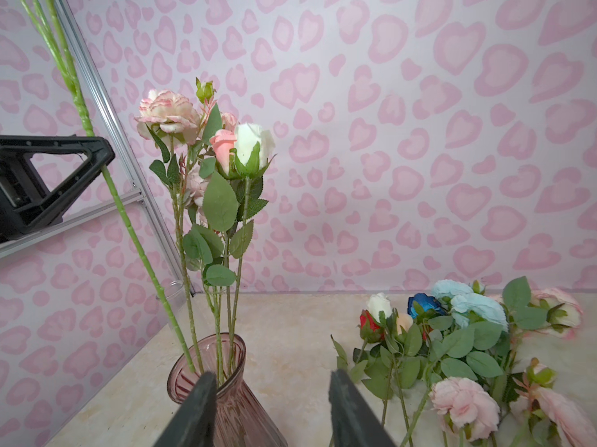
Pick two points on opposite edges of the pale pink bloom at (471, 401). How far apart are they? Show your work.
True size ≈ 5.6 cm
Edge pixels: (450, 419), (485, 391)
Size in the image = √((485 − 450)² + (419 − 391)²) = 45 px
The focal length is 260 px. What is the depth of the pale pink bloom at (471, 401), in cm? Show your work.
Distance = focal length × true size / size in the image = 260 × 5.6 / 45 = 32.4 cm
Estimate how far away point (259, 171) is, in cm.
31.1
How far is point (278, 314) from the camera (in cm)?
71.4
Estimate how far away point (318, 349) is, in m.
0.56
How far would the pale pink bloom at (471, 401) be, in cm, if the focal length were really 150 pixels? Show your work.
Distance = focal length × true size / size in the image = 150 × 5.6 / 45 = 18.7 cm
